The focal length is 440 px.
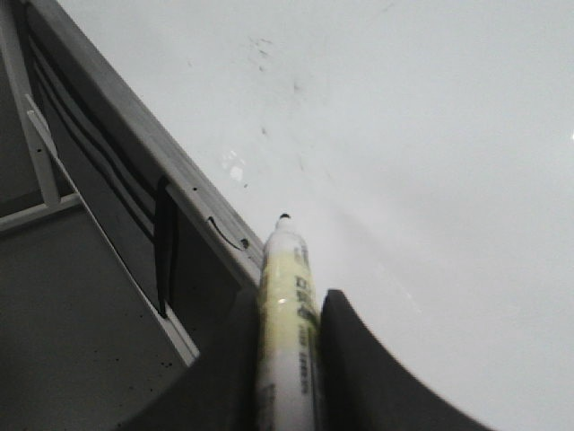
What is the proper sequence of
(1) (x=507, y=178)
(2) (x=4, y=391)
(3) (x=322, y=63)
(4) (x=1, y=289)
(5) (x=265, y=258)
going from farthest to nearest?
(4) (x=1, y=289)
(2) (x=4, y=391)
(3) (x=322, y=63)
(1) (x=507, y=178)
(5) (x=265, y=258)

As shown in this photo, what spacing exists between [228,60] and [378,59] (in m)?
0.105

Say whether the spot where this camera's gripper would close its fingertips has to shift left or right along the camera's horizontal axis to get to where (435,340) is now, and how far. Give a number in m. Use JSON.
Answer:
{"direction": "right", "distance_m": 0.069}

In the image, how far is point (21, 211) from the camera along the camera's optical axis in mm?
1144

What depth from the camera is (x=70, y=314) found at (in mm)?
1084

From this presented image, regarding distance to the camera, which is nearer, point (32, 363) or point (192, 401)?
point (192, 401)

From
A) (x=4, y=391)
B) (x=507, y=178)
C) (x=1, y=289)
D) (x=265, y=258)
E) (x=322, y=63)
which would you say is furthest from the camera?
(x=1, y=289)

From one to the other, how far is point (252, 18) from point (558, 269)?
239 millimetres

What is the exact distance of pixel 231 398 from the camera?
0.069 meters

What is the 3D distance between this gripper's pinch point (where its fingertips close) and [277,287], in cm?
1.1

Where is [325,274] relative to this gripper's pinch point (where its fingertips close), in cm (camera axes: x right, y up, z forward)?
(1.8, -0.6, 12.5)

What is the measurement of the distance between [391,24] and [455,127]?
0.077 meters

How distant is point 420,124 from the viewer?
0.241 metres

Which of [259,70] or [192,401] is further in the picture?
[259,70]

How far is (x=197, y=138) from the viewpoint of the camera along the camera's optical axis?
0.298 m

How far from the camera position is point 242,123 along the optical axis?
0.939ft

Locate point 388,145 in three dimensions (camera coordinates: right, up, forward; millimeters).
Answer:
(55, 34, 245)

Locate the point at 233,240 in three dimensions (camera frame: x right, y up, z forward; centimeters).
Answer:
(-3.5, -2.0, 26.5)

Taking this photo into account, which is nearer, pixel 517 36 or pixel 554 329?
pixel 554 329

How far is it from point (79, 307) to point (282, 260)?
112.8cm

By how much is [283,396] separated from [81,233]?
128.6cm

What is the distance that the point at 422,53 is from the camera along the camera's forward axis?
0.819 feet

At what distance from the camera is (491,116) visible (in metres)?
0.227

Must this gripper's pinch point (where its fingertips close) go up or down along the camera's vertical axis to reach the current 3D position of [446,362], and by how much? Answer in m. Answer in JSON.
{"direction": "down", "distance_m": 0.042}

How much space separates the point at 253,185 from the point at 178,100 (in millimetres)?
93

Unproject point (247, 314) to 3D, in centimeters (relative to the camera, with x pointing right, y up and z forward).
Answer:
(-1.0, -2.4, 9.8)

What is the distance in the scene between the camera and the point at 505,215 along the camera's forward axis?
0.214 metres
